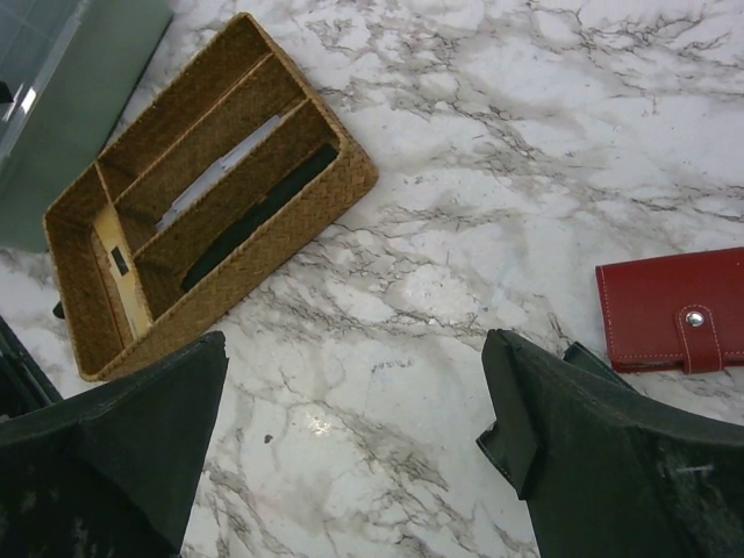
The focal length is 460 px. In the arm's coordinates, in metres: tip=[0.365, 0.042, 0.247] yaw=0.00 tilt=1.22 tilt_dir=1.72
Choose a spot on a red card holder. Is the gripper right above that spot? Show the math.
Red card holder: at (672, 308)
Spot straight below the gripper: (485, 393)
Gap right in the image ≈ 0.131 m
Gap up in the image ≈ 0.046 m
Image right, in the arm's axes = (cos(yaw), sin(yaw)) = (cos(0.00), sin(0.00)) = (1.000, 0.000)
Image up, in the arm's axes = (-sin(yaw), cos(yaw)) = (0.000, 1.000)
Move = gap right * image right + gap up * image up = 0.131 * (1.000, 0.000) + 0.046 * (0.000, 1.000) = (0.131, 0.046) m
New position = tip + move = (0.365, 0.042) + (0.131, 0.046) = (0.496, 0.088) m
Length of the move = sqrt(0.131^2 + 0.046^2) = 0.139 m
Lined up (within 0.02 m)? 0.139 >= 0.02, so no
